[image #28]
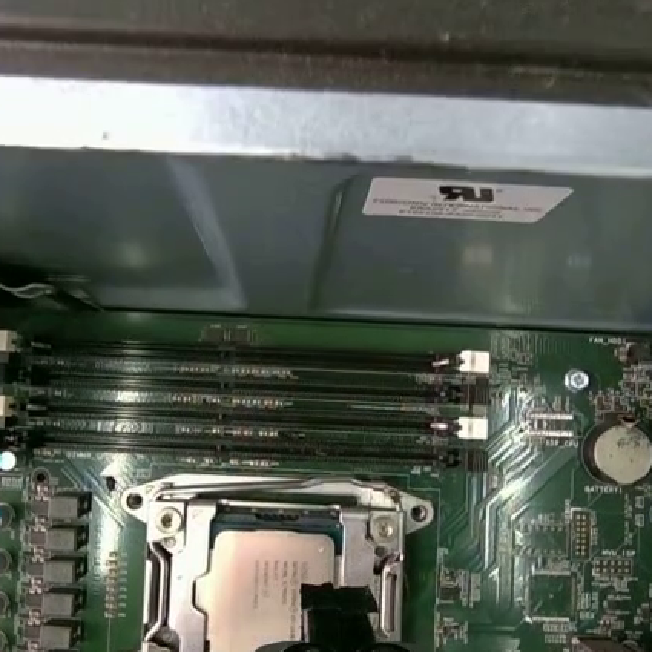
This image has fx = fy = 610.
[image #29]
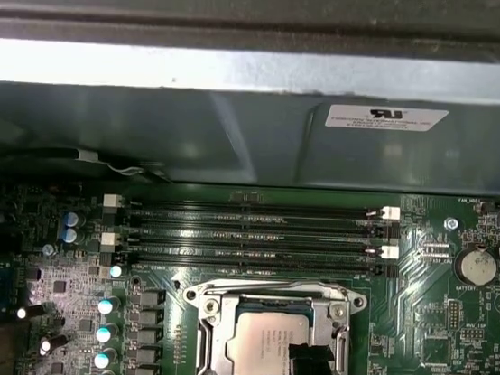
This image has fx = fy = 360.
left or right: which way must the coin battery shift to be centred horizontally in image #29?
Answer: left
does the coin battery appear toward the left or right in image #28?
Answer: right
